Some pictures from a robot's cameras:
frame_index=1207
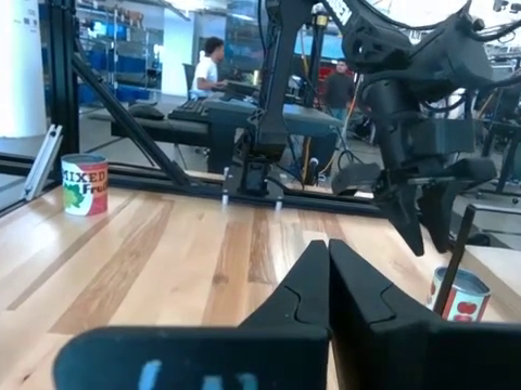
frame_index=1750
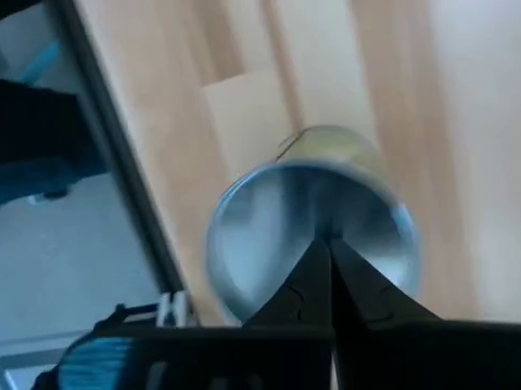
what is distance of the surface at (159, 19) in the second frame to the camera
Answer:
Approximately 18.3cm.
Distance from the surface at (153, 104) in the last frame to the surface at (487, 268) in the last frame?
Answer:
I'd say 20.0cm.
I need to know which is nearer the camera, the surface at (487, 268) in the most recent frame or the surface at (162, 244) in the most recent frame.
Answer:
That would be the surface at (487, 268) in the most recent frame.
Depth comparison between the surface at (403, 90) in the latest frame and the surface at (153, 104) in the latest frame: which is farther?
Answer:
the surface at (153, 104) in the latest frame
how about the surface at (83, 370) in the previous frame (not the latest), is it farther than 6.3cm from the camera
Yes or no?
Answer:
No.
